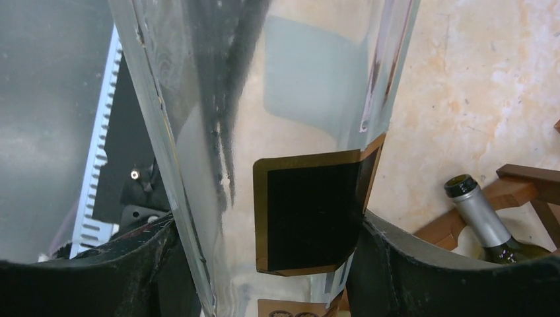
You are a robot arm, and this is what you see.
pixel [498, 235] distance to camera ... 0.269 meters
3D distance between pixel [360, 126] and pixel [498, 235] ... 0.282 meters
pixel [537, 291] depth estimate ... 0.040 meters
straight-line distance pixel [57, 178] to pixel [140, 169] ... 0.089 meters
